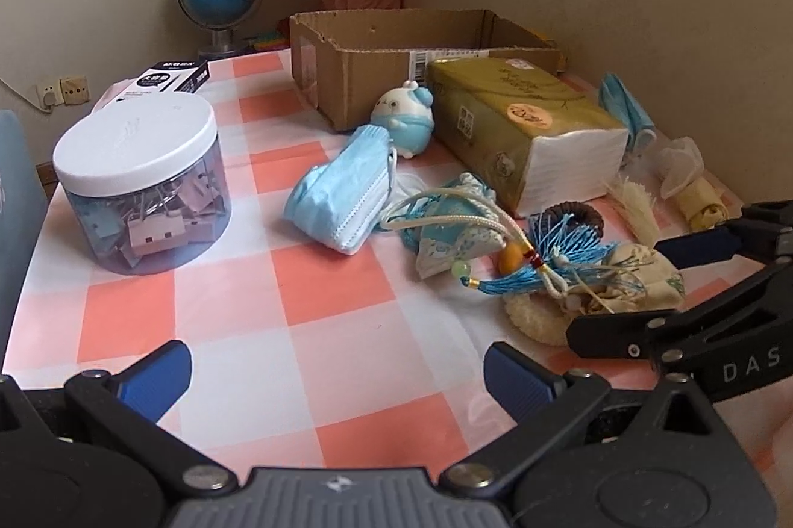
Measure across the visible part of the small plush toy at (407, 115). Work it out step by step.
Physical size ≈ 4.5 cm
Opposite edges: (386, 92), (429, 140)
Size in pixels = √((429 − 386)² + (140 − 92)²) = 64 px
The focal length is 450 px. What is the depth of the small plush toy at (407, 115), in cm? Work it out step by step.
Depth = focal length × physical size / size in pixels = 450 × 4.5 / 64 = 31.6 cm
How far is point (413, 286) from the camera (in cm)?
22.9
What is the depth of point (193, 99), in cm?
25.5
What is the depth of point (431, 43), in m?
0.454
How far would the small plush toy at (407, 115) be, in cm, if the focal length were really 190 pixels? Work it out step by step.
Depth = focal length × physical size / size in pixels = 190 × 4.5 / 64 = 13.4 cm
